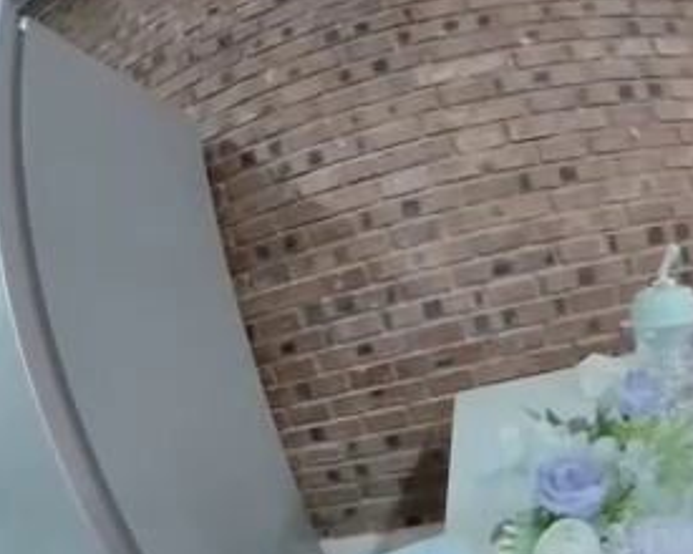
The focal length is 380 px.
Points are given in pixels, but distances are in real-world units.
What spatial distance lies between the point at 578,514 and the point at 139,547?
515 mm

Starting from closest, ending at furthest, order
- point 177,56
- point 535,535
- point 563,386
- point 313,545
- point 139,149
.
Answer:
point 535,535, point 563,386, point 139,149, point 313,545, point 177,56

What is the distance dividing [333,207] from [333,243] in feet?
0.27

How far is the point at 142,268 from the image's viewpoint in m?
0.62

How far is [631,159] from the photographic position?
748mm

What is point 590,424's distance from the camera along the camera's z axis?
0.18m

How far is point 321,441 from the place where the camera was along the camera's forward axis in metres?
0.93

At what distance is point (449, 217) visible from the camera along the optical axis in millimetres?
853

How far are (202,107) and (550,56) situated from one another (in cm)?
86.5

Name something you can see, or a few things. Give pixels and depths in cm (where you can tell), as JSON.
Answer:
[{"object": "flowers", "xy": [621, 452], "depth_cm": 15.0}, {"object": "fridge", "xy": [41, 351]}]

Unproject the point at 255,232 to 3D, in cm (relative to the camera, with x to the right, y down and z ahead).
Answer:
(-22.3, -11.1, 97.2)

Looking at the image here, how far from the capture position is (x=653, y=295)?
393mm

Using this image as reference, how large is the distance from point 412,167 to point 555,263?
39.2 cm

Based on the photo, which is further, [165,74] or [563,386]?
[165,74]

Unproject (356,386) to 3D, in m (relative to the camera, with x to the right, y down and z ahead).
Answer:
(0.020, 0.264, 0.902)

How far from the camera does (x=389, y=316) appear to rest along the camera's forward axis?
88.3cm

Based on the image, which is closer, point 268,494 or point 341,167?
point 268,494

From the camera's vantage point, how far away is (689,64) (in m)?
0.71
